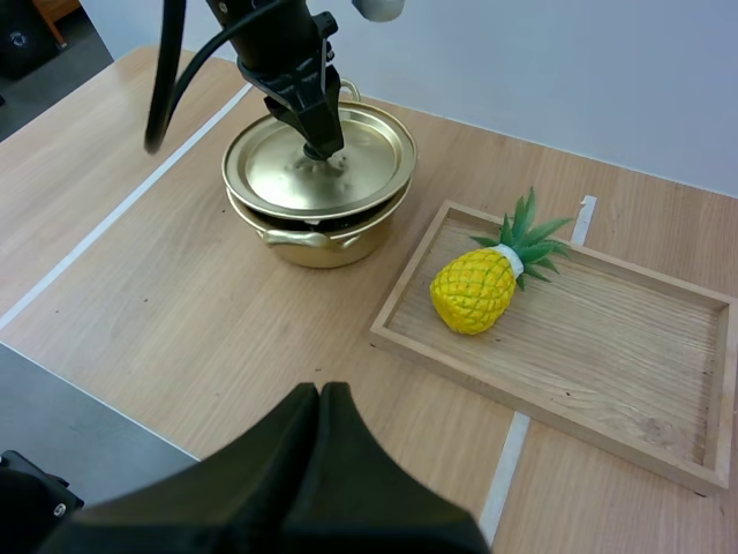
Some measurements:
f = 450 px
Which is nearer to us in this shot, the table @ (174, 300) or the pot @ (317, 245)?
The pot is the nearer one.
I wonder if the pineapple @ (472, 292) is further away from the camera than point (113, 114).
No
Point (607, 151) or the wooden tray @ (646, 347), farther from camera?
Point (607, 151), it's more distant.
